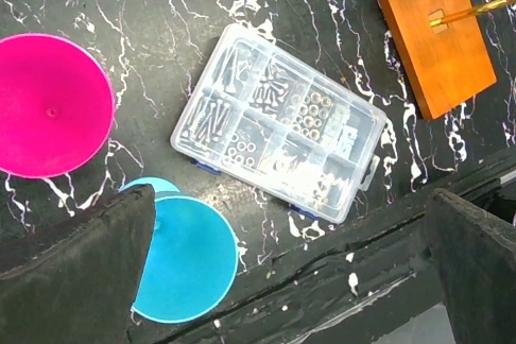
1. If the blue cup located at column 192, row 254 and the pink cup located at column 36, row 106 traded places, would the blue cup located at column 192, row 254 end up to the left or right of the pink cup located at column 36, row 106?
left
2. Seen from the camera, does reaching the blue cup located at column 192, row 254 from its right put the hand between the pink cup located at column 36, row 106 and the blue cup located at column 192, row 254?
no
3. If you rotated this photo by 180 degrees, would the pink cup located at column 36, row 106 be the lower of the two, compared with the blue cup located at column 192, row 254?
yes
